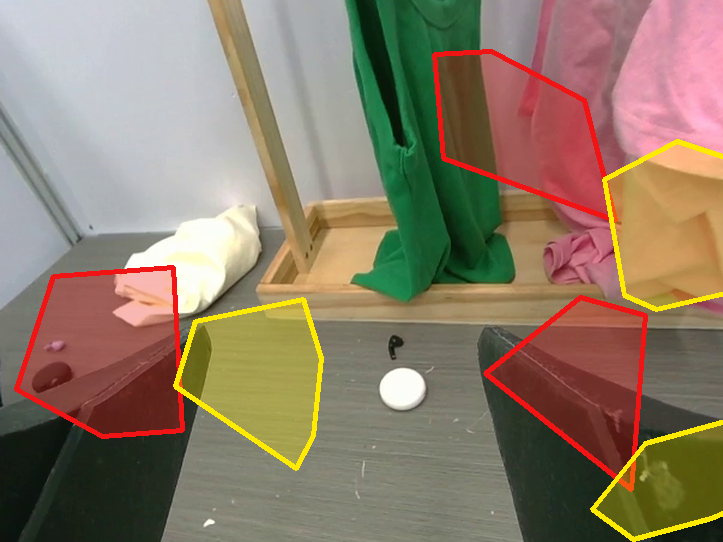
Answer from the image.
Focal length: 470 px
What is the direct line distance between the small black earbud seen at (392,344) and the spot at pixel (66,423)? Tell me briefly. Around 19.8 inches, point to point.
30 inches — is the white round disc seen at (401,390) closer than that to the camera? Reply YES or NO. YES
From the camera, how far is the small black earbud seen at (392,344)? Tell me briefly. Around 22.3 inches.
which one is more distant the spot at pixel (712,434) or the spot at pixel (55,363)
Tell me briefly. the spot at pixel (55,363)
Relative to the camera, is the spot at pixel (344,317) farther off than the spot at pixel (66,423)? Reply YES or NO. YES
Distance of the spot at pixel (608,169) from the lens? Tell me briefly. Approximately 22.6 inches.
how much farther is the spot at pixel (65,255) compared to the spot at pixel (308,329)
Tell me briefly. My estimate is 12.4 inches.
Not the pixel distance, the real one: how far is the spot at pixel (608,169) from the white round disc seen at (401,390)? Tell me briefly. I'd say 14.3 inches.
